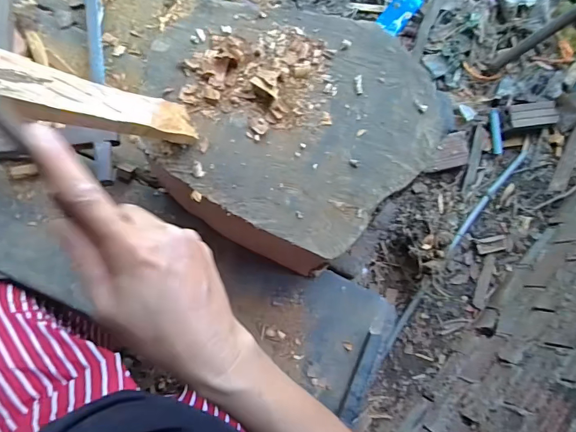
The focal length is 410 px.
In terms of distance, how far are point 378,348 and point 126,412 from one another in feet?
1.423

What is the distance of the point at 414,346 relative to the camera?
4.476 feet

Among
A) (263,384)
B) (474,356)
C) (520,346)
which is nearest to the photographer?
(263,384)

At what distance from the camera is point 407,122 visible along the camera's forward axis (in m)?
0.583

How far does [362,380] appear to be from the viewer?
0.680 m

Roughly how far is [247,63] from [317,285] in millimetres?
385

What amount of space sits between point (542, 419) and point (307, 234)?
2.452ft

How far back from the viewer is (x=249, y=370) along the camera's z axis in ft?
0.879

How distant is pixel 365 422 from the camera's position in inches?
50.55

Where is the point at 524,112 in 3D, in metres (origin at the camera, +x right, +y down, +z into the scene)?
(0.788, -0.346, 1.390)

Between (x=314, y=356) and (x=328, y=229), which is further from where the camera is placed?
(x=314, y=356)

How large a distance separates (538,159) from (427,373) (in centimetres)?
81.0

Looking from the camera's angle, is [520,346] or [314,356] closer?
[314,356]

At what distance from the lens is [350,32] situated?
2.033ft

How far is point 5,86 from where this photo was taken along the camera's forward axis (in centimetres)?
23.8

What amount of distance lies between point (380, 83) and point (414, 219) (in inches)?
32.16

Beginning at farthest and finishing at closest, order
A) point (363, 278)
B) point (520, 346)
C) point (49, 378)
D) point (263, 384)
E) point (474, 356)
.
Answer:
point (363, 278) → point (474, 356) → point (520, 346) → point (49, 378) → point (263, 384)

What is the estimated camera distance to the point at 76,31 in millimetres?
765

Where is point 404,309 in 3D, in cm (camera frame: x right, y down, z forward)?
(38.7, 31.1, 137.8)

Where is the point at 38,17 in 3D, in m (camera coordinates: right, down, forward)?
(-0.467, -0.372, 0.760)

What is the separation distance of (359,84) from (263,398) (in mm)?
464

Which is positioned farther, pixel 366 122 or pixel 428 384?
pixel 428 384

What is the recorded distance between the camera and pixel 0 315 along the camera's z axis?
61.9 cm
